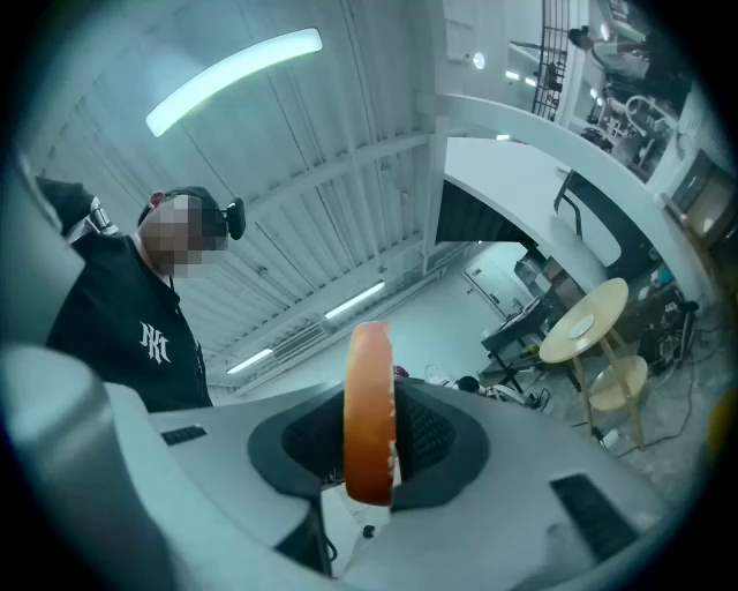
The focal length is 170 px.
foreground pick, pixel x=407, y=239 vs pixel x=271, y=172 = Pixel x=271, y=172
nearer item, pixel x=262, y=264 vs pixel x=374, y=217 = Pixel x=262, y=264
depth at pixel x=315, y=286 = 2.81 m
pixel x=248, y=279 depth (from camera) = 2.02 m
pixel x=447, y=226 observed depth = 2.90 m
